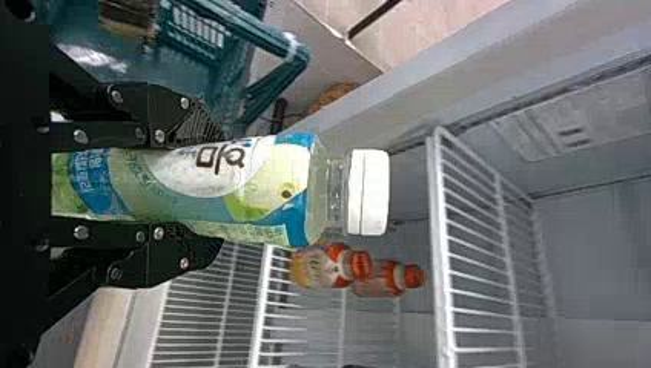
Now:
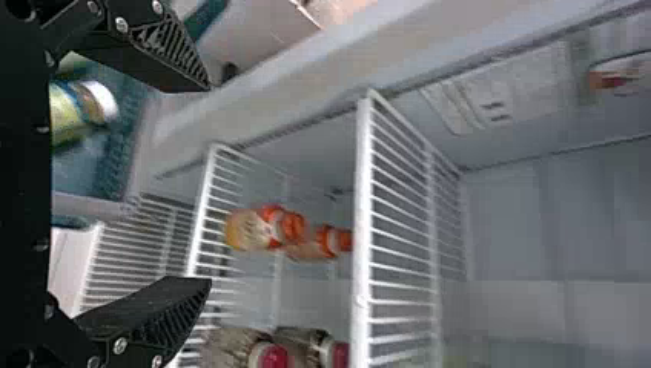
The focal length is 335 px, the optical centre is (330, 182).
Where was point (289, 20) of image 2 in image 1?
[333, 53]
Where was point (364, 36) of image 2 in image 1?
[431, 77]
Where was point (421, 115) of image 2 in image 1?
[489, 146]
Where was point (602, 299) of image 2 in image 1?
out of view
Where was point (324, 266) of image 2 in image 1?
[390, 300]
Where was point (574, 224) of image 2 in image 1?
out of view
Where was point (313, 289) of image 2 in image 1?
[378, 323]
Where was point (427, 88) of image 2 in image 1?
[496, 120]
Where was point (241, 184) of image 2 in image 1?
hidden
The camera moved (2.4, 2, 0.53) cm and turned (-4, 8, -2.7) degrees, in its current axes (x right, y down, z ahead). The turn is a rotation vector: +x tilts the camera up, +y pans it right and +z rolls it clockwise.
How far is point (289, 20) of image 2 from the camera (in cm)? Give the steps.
Same point in image 1: (333, 53)
Lens distortion: small
Without the rotation = (333, 53) rotated by (4, -8, 2.7) degrees = (292, 23)
Shift in x = 292 - 289 = 3 px, too small to triangulate
Estimated depth ≈ 122.3 cm
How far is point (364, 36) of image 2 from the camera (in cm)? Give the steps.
Same point in image 1: (431, 77)
Lens distortion: small
Without the rotation = (431, 77) rotated by (4, -8, 2.7) degrees = (389, 58)
Shift in x = 389 - 364 = 25 px
Pixels from centre = 389 - 330 = 59 px
Depth = (focal length · move right - pixels from centre · move ahead) / shift = (335 · 2.4 - 59 · 0.53) / 25 = (804 - 31.27) / 25 = 772.73 / 25 = 30.9 cm
